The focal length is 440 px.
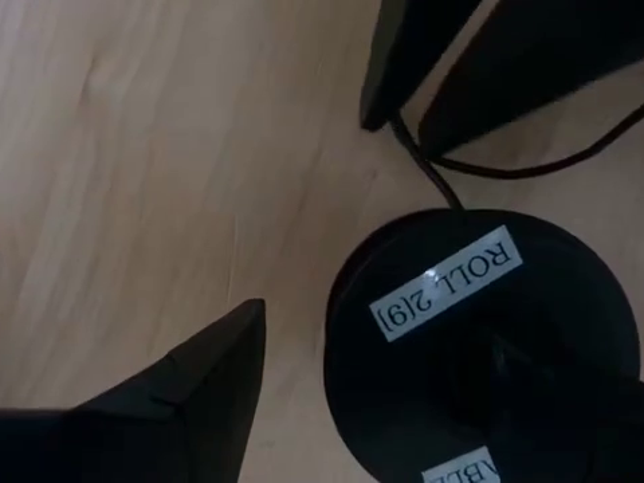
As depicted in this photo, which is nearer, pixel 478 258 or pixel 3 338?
pixel 478 258

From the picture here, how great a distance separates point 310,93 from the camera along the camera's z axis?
0.396ft

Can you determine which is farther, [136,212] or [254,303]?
[136,212]

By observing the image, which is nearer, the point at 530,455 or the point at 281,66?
the point at 530,455

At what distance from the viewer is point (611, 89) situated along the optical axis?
0.119 metres

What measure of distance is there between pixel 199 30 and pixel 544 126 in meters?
0.099

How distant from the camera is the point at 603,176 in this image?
121 millimetres

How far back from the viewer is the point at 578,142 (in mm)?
120

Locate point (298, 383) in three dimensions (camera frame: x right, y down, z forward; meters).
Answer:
(-0.007, 0.042, 0.127)

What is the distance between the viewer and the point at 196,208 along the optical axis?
0.124 metres

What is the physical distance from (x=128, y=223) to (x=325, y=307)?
0.203 ft

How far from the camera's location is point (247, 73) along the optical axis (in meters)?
0.120

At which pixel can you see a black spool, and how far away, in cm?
[479, 341], 9.0 cm

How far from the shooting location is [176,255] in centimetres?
12.5

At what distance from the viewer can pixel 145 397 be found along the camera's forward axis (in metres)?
0.060

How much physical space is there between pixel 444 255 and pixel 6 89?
0.128m

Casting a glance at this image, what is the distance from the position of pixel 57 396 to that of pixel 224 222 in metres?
0.074

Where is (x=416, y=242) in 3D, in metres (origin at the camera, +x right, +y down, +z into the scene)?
(0.020, 0.000, 0.091)
